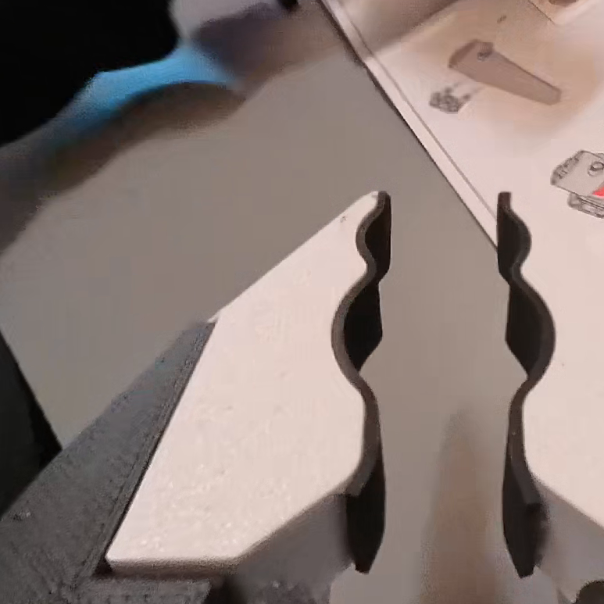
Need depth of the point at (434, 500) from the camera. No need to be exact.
Approximately 179 mm
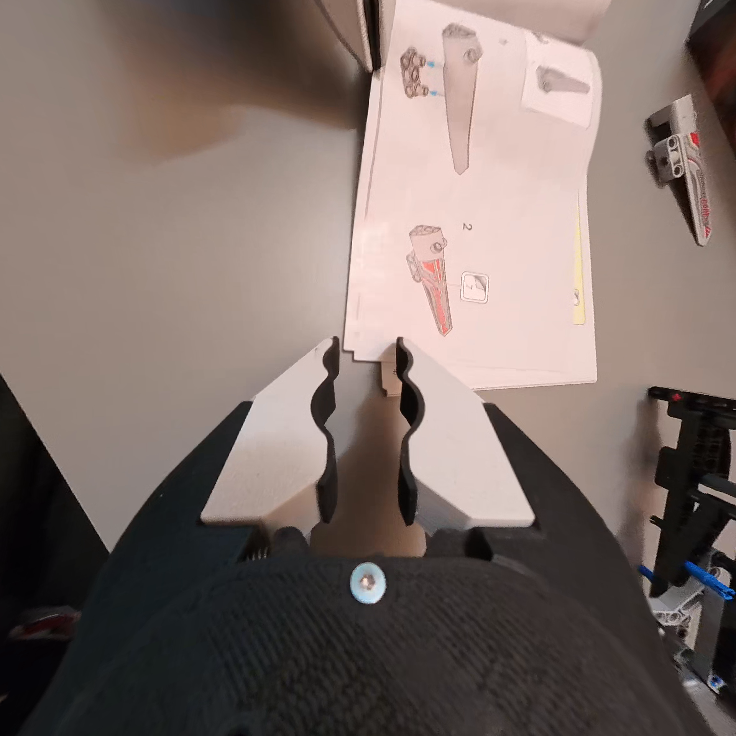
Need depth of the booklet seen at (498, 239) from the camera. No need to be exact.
Approximately 170 mm
